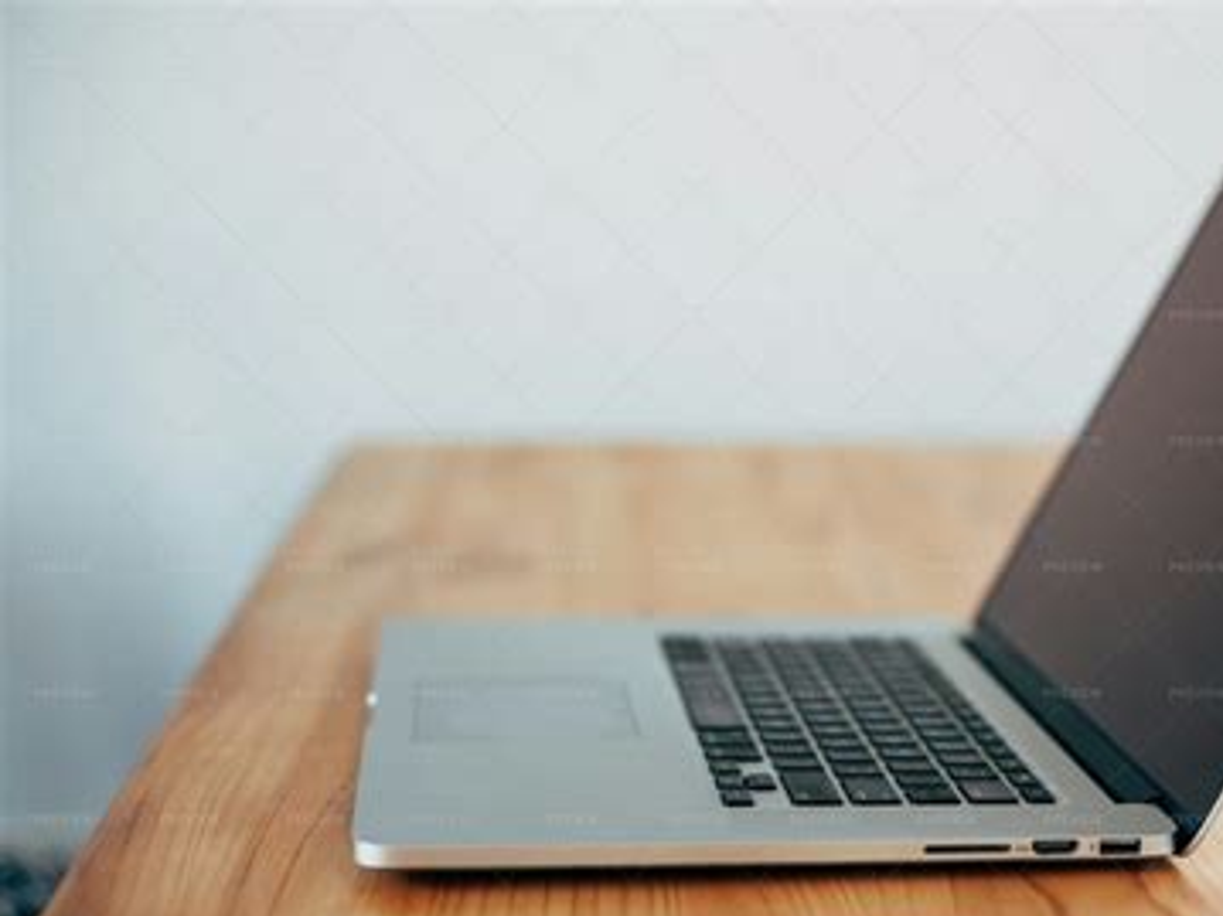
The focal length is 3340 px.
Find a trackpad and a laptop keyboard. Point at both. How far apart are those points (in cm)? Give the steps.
Trackpad: at (522, 709), depth ≈ 112.1 cm
Laptop keyboard: at (839, 727), depth ≈ 109.7 cm
Difference in the image plane ≈ 10.6 cm
Depth difference = 112.1 - 109.7 = 2.4 cm
Total distance = sqrt(difference in the image plane^2 + depth difference^2) = sqrt(10.6^2 + 2.4^2) = 10.9 cm
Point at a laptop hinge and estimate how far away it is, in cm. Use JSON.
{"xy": [1067, 720], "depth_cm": 111.6}
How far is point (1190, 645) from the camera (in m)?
1.077
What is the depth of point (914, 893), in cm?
97.9
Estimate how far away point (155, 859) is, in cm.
100.1
